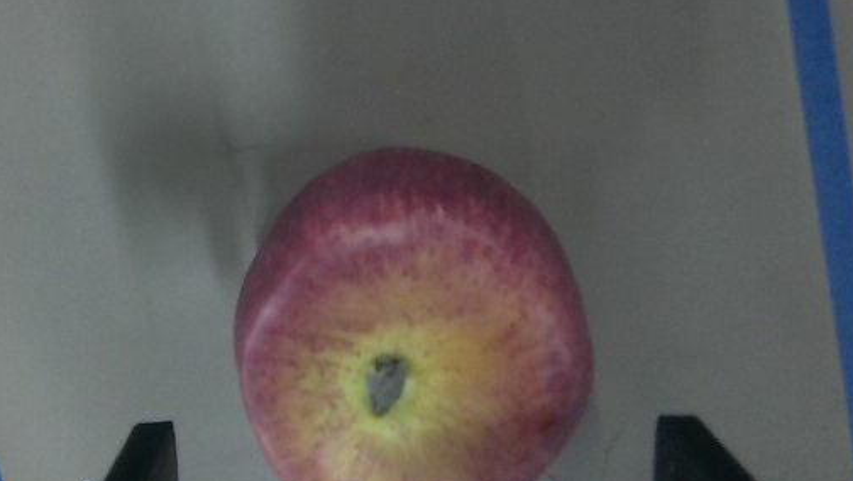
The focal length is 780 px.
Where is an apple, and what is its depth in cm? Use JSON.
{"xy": [415, 354], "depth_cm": 15.4}
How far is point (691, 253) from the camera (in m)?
0.200
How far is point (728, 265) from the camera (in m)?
0.201
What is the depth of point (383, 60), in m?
0.191
